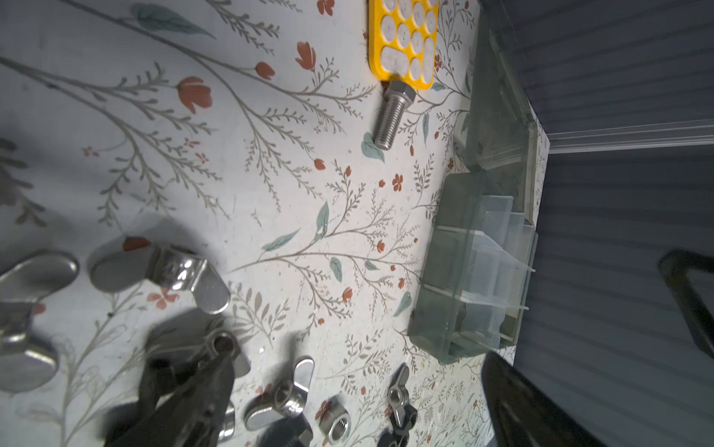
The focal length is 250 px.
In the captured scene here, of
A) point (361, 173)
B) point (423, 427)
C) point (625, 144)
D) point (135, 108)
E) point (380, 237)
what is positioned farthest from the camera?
point (625, 144)

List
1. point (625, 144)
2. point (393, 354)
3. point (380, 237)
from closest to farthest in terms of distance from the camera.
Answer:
point (380, 237), point (393, 354), point (625, 144)

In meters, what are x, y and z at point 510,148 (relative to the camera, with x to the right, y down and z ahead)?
(0.274, -0.127, 0.449)

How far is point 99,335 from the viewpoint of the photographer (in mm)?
112

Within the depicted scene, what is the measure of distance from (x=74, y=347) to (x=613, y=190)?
35.32 inches

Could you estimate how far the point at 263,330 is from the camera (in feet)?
0.546

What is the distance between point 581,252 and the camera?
2.061ft

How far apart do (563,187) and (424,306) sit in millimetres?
644

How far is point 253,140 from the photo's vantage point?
0.486 feet

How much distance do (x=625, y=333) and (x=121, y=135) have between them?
2.862 ft

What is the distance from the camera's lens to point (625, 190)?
58.7 centimetres

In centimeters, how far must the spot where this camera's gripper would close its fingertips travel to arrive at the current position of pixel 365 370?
17.3

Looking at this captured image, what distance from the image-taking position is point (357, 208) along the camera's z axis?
0.212 metres

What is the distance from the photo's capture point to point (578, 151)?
65.8 centimetres

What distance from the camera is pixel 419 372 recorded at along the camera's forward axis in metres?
0.322

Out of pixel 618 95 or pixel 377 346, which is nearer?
pixel 377 346

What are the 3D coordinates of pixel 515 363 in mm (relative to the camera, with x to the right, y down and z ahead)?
(440, 361, 695)

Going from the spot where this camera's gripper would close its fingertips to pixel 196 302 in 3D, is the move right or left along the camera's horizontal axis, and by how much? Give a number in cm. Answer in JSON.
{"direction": "left", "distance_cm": 8.0}

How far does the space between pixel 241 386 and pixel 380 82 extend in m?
0.237

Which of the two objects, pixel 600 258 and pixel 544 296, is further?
pixel 544 296

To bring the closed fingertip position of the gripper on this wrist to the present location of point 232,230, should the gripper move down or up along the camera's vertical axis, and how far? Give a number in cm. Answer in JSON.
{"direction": "up", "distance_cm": 4.7}

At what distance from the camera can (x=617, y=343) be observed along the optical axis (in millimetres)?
564

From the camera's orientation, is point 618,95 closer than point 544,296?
Yes

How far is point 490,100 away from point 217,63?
14.48 inches

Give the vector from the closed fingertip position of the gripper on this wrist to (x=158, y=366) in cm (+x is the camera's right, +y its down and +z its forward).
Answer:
(-9.6, 1.4, 2.8)

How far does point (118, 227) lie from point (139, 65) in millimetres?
68

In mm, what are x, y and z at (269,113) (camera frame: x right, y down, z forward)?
(-54, -62, 153)
